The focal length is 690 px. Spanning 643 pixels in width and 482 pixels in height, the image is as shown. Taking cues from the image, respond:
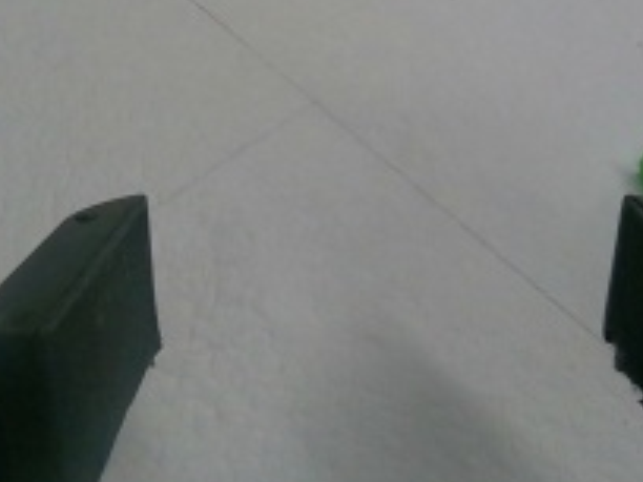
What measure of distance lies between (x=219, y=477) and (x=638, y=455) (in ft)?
0.265

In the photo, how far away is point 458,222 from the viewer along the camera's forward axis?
0.529 ft

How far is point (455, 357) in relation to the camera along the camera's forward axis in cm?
14.4

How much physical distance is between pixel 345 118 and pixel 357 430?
3.14 inches

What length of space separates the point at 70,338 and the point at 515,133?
135 mm

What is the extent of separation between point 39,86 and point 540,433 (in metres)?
0.147

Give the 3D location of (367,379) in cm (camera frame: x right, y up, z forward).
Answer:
(0.9, -2.8, 14.0)

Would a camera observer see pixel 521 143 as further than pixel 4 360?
Yes

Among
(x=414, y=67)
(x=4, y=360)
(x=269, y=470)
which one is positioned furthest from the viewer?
(x=414, y=67)

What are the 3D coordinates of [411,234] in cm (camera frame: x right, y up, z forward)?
(2.1, 0.2, 15.9)

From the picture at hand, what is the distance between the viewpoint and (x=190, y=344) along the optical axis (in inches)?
5.61

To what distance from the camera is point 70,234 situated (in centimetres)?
8.5

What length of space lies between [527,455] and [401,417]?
2.5 centimetres

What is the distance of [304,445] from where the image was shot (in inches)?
5.24

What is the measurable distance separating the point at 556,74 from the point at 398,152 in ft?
0.179

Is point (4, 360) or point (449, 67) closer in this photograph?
point (4, 360)

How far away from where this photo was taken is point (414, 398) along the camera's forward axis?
139 millimetres

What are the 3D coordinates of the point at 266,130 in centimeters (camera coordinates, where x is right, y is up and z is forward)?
(-1.4, 2.8, 17.3)

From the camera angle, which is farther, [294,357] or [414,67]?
[414,67]

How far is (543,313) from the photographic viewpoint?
5.91 inches

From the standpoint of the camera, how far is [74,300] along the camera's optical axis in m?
0.073

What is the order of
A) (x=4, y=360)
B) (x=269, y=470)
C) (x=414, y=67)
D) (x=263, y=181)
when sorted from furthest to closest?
(x=414, y=67) > (x=263, y=181) > (x=269, y=470) > (x=4, y=360)

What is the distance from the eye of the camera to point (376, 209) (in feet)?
0.531
